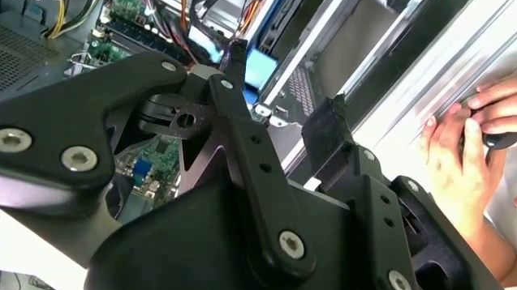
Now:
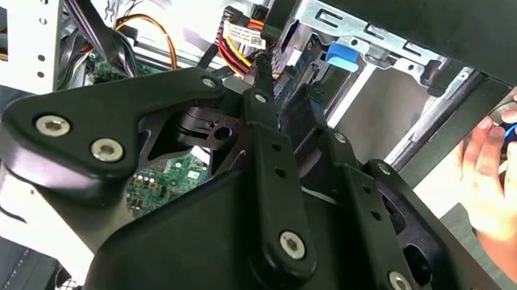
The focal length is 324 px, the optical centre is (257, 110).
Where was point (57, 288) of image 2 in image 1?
hidden
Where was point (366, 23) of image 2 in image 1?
out of view
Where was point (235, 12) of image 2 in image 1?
out of view
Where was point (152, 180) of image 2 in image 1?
hidden
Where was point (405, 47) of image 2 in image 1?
out of view
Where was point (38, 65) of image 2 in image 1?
out of view
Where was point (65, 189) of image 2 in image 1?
on the gripper
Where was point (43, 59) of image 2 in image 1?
out of view
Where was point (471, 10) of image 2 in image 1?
out of view
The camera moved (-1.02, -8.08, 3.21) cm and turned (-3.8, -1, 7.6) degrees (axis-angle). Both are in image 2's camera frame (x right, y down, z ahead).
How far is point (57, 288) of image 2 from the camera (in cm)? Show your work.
Same point in image 1: hidden, so can't triangulate
Estimated depth: about 33.3 cm
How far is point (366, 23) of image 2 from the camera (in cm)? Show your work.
Same point in image 1: out of view, so can't triangulate
Estimated depth: about 14.5 cm
